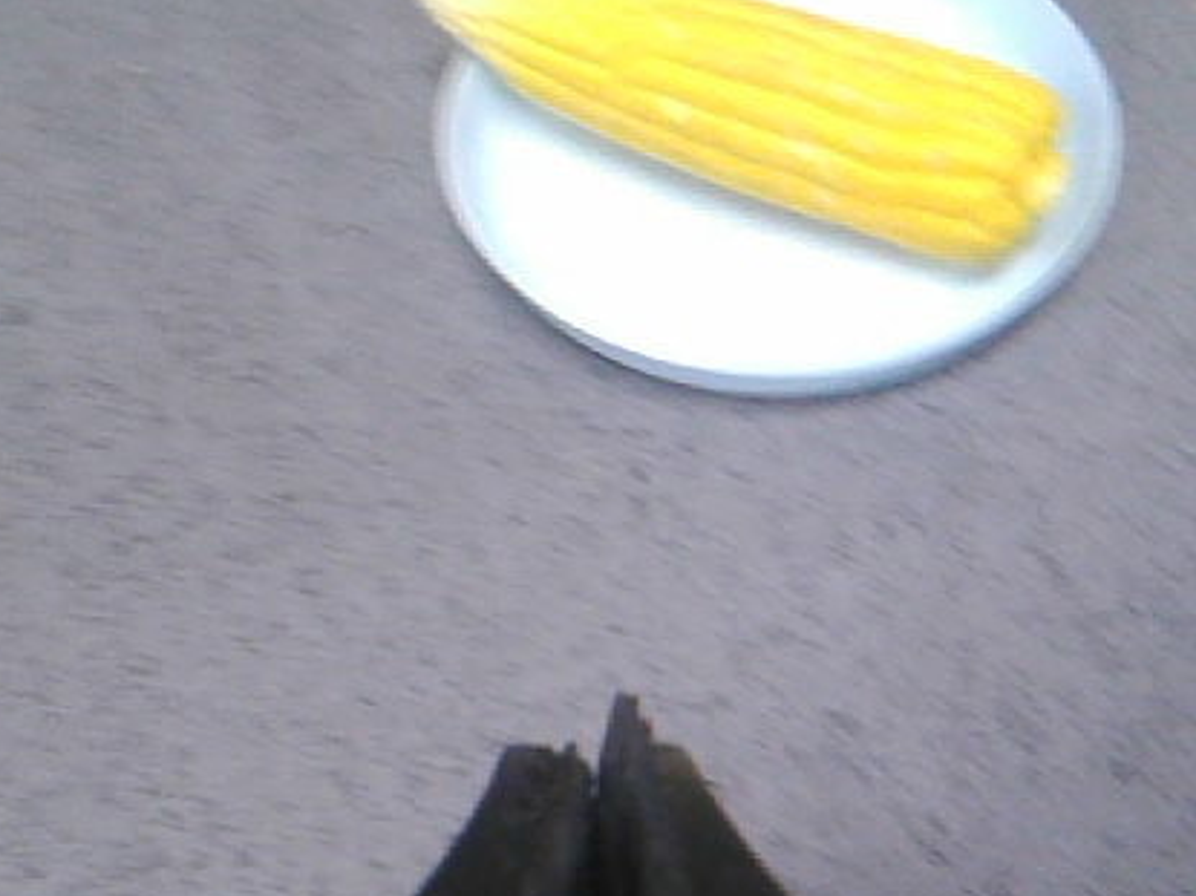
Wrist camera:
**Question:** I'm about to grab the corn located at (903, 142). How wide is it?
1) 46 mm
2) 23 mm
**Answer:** 1

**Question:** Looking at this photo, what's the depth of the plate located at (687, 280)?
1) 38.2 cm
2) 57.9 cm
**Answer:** 1

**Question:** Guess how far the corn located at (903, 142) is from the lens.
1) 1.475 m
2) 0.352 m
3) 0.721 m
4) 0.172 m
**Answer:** 2

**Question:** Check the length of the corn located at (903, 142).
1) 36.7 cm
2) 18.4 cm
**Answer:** 2

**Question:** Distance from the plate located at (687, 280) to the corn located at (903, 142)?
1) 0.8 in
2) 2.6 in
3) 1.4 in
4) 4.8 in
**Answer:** 2

